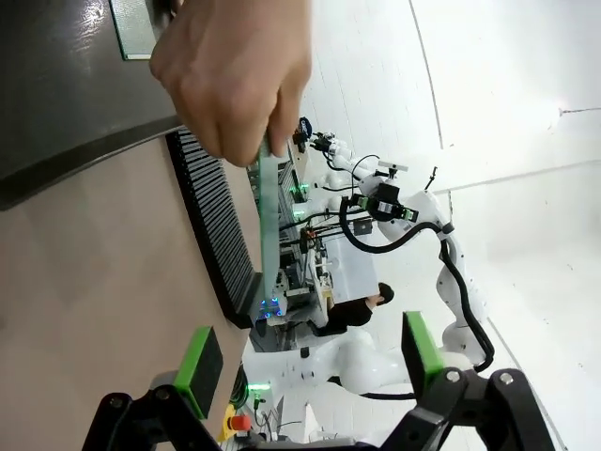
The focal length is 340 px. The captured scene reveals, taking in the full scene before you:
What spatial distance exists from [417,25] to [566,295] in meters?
3.991

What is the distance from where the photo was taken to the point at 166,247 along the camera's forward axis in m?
0.449

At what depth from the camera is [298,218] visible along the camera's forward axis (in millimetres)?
2519

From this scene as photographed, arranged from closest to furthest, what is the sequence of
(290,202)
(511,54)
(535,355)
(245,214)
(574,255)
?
(245,214) < (290,202) < (535,355) < (511,54) < (574,255)

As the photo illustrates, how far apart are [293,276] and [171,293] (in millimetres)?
2500

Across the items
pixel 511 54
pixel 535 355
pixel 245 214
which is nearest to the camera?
pixel 245 214

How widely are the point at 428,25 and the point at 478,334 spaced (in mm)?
4251

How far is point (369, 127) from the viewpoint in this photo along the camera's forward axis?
4122 mm

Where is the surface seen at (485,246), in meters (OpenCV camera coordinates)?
(2.669, 0.077, 4.576)

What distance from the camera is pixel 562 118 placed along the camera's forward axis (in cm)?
373.7

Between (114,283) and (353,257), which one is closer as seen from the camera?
(114,283)

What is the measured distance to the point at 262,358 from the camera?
0.930 metres

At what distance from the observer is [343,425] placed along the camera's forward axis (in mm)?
3010

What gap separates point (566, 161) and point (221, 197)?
5.393m

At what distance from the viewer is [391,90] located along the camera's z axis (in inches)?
154.74

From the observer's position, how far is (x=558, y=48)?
10.999 ft

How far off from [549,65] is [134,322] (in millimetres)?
5491

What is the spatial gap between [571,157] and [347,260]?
4.150 metres

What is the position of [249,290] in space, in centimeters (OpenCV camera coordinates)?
(-12.1, 10.3, 69.6)

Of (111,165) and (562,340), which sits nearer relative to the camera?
(111,165)

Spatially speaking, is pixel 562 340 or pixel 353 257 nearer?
pixel 353 257

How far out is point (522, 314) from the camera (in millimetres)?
3504

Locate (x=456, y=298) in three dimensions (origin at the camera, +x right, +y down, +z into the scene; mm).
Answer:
(413, 157, 863)
